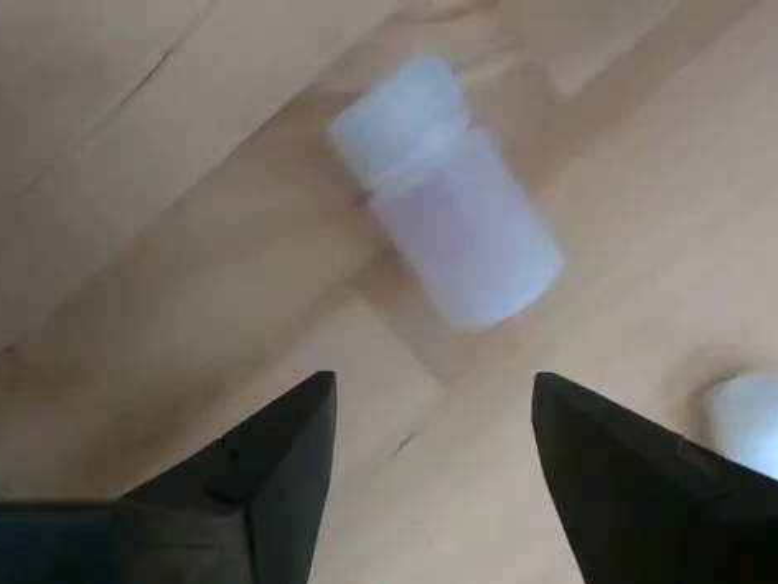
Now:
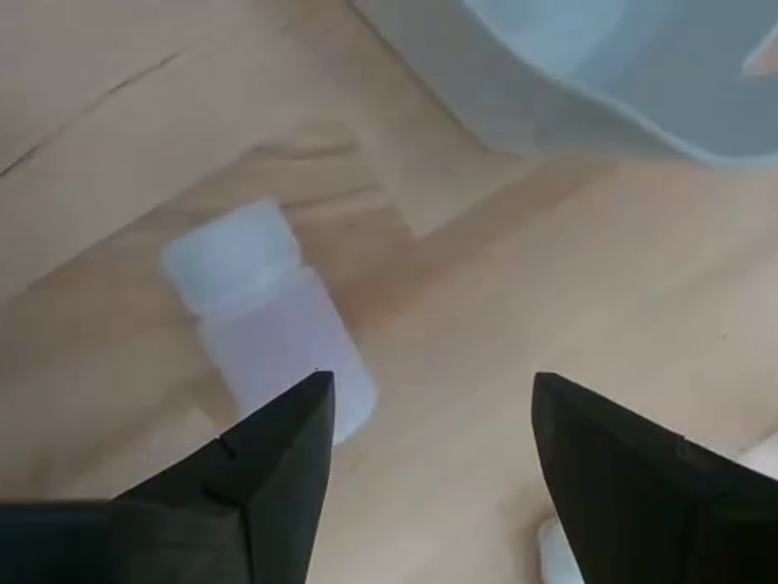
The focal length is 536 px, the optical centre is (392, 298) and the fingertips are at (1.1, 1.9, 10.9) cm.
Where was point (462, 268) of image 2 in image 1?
[619, 121]
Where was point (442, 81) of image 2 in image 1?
out of view
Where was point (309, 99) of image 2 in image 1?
out of view
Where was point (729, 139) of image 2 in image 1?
out of view
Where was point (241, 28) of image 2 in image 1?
out of view
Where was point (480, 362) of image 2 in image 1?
[647, 220]
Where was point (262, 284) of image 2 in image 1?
[433, 150]
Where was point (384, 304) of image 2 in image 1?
[552, 165]
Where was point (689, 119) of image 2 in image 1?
out of view
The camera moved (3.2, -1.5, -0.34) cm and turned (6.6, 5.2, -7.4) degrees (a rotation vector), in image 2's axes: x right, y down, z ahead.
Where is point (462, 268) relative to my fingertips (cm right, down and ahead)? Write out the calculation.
Same point in image 1: (619, 121)
Lens distortion: small
Corrected for the turn = (619, 121) rotated by (-6.6, -5.2, 7.4) degrees = (574, 217)
Parallax in x = 574 - 462 = 112 px
Pixels from centre = 574 - 392 = 182 px
Depth = (focal length * move right - pixels from centre * move ahead) / parallax = (536 * 3.2 - 182 * (-0.34)) / 112 = (1715.2 - (-61.88)) / 112 = 1777.08 / 112 = 15.9 cm
Right of the camera = (x - centre x) * depth / focal length = (462 - 392) * 15.9 / 536 = 2.1 cm
Down from the camera = (y - centre y) * depth / focal length = (268 - 298) * 15.9 / 536 = -0.9 cm
Offset = (right, down, depth) - fingertips = (2.1, -0.9, 15.9) - (1.1, 1.9, 10.9) = (1.0, -2.8, 5.0) cm
Between the fingers? no
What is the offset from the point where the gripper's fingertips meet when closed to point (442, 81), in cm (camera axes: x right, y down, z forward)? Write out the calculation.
Same point in image 1: out of view, so can't triangulate
Estimated depth ~ 13.7 cm
Right of the camera = (x - centre x) * depth / focal length = (442 - 392) * 13.7 / 536 = 1.3 cm
Down from the camera = (y - centre y) * depth / focal length = (81 - 298) * 13.7 / 536 = -5.5 cm
Offset = (right, down, depth) - fingertips = (1.3, -5.5, 13.7) - (1.1, 1.9, 10.9) = (0.2, -7.4, 2.8) cm
Between the fingers? no
